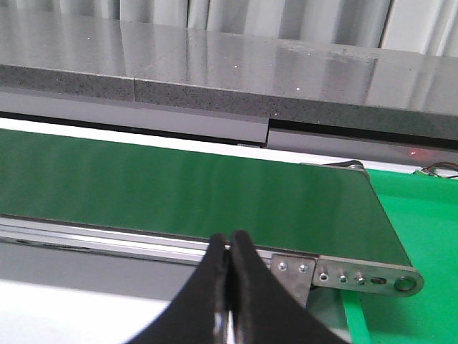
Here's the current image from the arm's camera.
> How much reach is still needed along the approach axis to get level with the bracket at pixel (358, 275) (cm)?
About 12.6 cm.
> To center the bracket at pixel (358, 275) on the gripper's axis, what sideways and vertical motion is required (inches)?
You'd move 3.8 in to the right and 4.1 in down.
